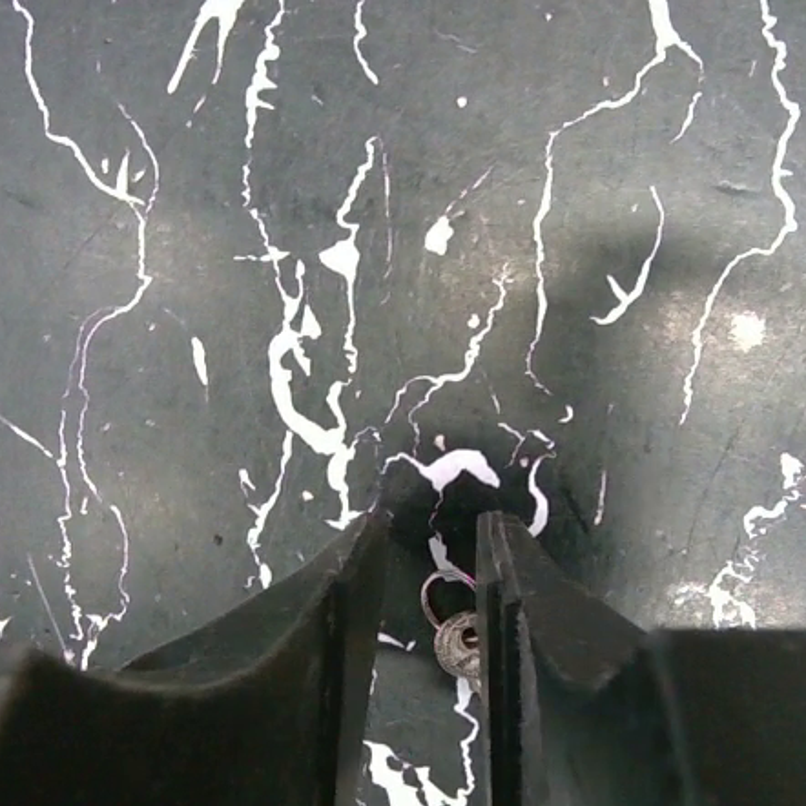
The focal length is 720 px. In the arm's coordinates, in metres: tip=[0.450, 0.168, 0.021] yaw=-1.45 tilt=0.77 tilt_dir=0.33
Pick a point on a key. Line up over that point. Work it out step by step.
Key: at (458, 642)
Going straight down, the gripper lands at: (434, 519)
Offset right in the picture ≈ 0.005 m
Offset up in the picture ≈ -0.028 m
Picture right, in the arm's axes = (cos(yaw), sin(yaw)) = (cos(-1.45), sin(-1.45)) = (0.121, -0.993)
Picture up, in the arm's axes = (-sin(yaw), cos(yaw)) = (0.993, 0.121)
Move = offset right × picture right + offset up × picture up = 0.005 × (0.121, -0.993) + (-0.028) × (0.993, 0.121) = (-0.027, -0.008) m
Goal = tip + move = (0.450, 0.168) + (-0.027, -0.008) = (0.423, 0.160) m
Length of the move = √((-0.027)² + (-0.008)²) = 0.028 m
Lined up to begin with (within 0.02 m)? 0.028 ≥ 0.02, so no
